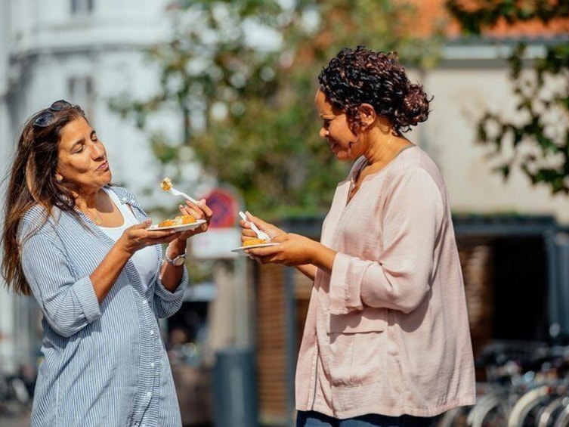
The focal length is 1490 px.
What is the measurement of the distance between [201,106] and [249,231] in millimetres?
19264

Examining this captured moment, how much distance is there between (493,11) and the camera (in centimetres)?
1205

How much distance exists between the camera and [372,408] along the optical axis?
448 cm

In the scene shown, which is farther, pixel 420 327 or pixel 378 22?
pixel 378 22

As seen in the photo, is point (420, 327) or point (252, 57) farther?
point (252, 57)

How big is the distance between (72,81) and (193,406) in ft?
75.0

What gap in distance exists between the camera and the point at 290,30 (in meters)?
23.6

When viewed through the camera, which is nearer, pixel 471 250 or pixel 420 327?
pixel 420 327

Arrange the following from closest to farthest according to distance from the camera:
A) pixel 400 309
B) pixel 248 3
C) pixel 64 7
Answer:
pixel 400 309 → pixel 248 3 → pixel 64 7

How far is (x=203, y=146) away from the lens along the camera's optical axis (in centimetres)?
2292

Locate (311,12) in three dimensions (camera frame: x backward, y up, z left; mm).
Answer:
(-24641, 3328, -450)

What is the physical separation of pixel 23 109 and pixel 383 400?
142 ft

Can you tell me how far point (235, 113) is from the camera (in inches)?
933

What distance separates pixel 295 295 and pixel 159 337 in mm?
12700

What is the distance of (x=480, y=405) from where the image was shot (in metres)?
14.0

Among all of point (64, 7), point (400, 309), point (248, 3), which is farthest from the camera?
point (64, 7)

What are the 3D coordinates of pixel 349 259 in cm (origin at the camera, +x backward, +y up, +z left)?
(-454, -14, -20)

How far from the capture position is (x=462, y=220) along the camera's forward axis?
18297 millimetres

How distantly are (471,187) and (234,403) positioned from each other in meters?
11.4

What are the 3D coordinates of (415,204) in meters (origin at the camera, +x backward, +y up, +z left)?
(-4.47, 0.03, -0.39)

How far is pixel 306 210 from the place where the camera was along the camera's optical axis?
20.6 metres

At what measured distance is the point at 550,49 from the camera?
1192cm

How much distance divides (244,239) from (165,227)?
247 mm
